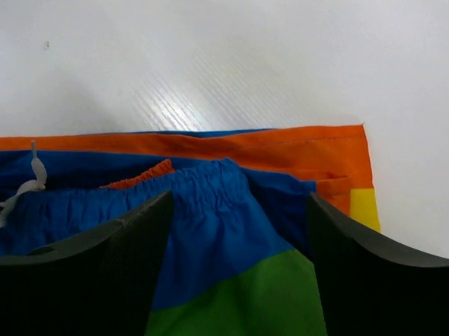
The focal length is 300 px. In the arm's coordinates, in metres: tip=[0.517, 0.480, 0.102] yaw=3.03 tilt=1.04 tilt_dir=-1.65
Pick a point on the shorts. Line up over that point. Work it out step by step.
Shorts: pixel (221, 230)
Where the gripper would land: (243, 200)
Error right in the image ≈ -0.013 m
Error up in the image ≈ -0.019 m
Image right, in the arm's axes = (cos(yaw), sin(yaw)) = (cos(3.03), sin(3.03)) = (-0.994, 0.111)
Image up, in the arm's axes = (-sin(yaw), cos(yaw)) = (-0.111, -0.994)
Move = error right * image right + error up * image up = -0.013 * (-0.994, 0.111) + (-0.019) * (-0.111, -0.994) = (0.015, 0.017) m
New position = tip + move = (0.517, 0.480) + (0.015, 0.017) = (0.532, 0.497) m
Length of the move = sqrt(0.015^2 + 0.017^2) = 0.023 m
Lined up before moving (within 0.02 m)? 0.023 >= 0.02, so no
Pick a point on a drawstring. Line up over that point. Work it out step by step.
Drawstring: pixel (39, 183)
Where the gripper would land: (243, 200)
Error right in the image ≈ -0.135 m
Error up in the image ≈ 0.010 m
Image right, in the arm's axes = (cos(yaw), sin(yaw)) = (cos(3.03), sin(3.03)) = (-0.994, 0.111)
Image up, in the arm's axes = (-sin(yaw), cos(yaw)) = (-0.111, -0.994)
Move = error right * image right + error up * image up = -0.135 * (-0.994, 0.111) + 0.010 * (-0.111, -0.994) = (0.133, -0.025) m
New position = tip + move = (0.517, 0.480) + (0.133, -0.025) = (0.650, 0.455) m
Length of the move = sqrt(0.133^2 + (-0.025)^2) = 0.135 m
Lined up before moving (within 0.02 m)? 0.135 >= 0.02, so no
